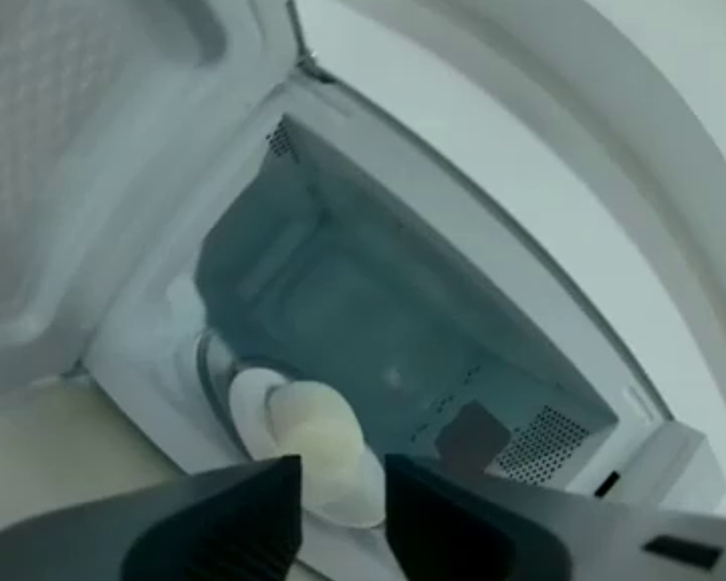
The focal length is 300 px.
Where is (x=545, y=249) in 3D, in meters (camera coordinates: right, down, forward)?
(0.097, -0.023, 0.148)

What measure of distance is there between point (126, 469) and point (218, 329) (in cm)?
15.4

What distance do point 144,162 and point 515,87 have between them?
562mm

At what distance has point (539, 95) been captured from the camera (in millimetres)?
437

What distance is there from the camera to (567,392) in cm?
19.9

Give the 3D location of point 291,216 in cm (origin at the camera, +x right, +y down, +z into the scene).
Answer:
(-7.7, -8.0, 32.0)

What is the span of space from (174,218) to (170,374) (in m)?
0.102

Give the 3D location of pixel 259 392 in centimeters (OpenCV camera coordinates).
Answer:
(-7.5, 7.4, 20.6)

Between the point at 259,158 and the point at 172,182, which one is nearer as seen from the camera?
the point at 172,182

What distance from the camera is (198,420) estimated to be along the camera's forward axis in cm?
15.9

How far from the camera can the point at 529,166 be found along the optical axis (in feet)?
1.427

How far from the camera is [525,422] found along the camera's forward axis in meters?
0.217

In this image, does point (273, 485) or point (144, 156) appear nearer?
point (273, 485)

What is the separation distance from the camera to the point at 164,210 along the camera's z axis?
134 millimetres

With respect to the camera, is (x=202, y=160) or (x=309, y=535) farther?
(x=309, y=535)

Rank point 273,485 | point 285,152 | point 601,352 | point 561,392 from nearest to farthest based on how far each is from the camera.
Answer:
point 273,485 → point 601,352 → point 285,152 → point 561,392

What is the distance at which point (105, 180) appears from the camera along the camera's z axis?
9.7 cm

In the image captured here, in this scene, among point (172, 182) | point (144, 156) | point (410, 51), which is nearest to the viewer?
point (144, 156)

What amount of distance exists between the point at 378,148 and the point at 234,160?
76 mm

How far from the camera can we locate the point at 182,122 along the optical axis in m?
0.108

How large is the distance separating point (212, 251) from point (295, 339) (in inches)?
7.32

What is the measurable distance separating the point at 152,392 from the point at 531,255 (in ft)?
0.751

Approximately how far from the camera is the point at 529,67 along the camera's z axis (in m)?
0.438
